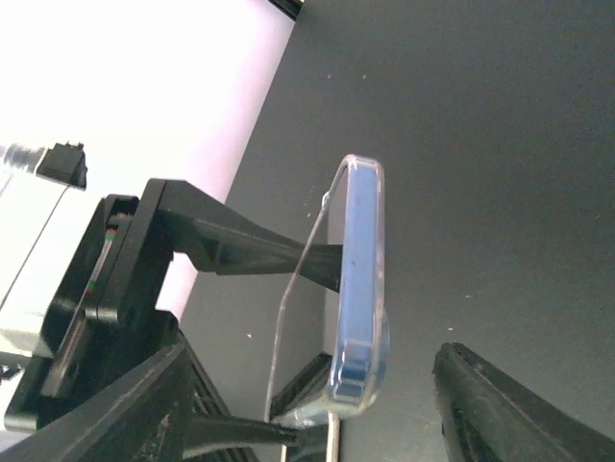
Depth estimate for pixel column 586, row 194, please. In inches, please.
10.9 inches
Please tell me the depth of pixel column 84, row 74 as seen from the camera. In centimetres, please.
61.7 centimetres
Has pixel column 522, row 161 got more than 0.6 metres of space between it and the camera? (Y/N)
N
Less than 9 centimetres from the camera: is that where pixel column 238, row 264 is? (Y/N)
N
